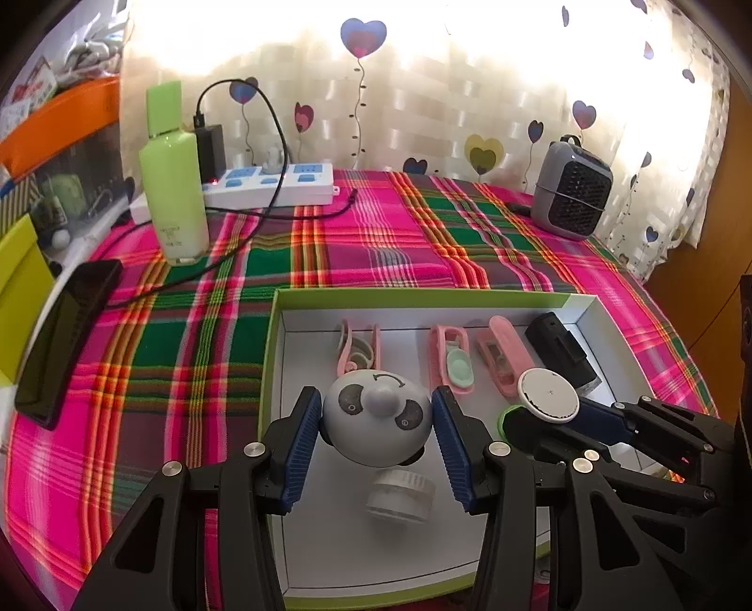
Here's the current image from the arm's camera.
> To bring the camera into contact with one of the round grey panda-face toy or the grey heater, which needs less travel?
the round grey panda-face toy
> If the green bottle at (168,160) tows the grey heater behind it, which way is the pair heading in the image, right or left?
left
> As the camera sees it, on which side, right or left, is the green bottle at (168,160) free to be touched without a sideways swipe also catching the round grey panda-face toy?
left
> If a laser pointer's dot moved from the grey heater to the round grey panda-face toy on a screen displaying this picture, would it travel left or right?
left
> If they were matching objects, which would take up fewer pixels in this wrist-camera shot, the green bottle at (168,160) or the grey heater?
the grey heater
